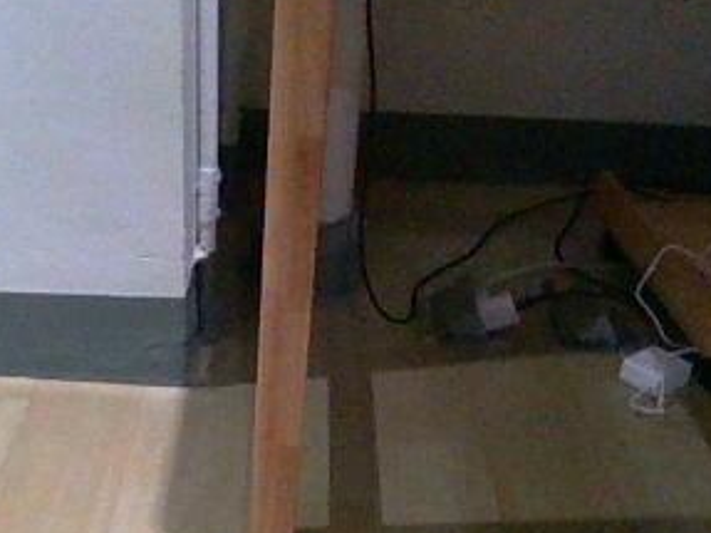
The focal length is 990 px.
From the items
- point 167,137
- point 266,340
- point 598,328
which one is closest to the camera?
point 266,340

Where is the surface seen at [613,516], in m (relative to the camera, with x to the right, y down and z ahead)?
(0.244, 0.238, 0.948)

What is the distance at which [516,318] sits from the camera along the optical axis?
128.8 centimetres

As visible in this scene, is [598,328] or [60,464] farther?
[598,328]

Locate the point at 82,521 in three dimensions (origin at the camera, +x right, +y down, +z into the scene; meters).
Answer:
(-0.248, 0.232, 0.864)

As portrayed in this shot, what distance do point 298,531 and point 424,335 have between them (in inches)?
15.91

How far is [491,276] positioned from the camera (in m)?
1.382

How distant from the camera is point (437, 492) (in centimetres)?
95.8

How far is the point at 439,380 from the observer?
45.00 inches

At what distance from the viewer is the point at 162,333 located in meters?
1.049

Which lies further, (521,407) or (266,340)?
(521,407)

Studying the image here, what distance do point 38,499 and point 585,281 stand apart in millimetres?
797

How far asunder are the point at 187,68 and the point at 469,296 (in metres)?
0.531

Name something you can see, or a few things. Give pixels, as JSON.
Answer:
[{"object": "dark cable", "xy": [370, 43]}]

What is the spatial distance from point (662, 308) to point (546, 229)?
25.8cm

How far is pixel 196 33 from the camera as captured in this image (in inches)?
36.45

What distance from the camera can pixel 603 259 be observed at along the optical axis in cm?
144.3

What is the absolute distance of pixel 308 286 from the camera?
727mm
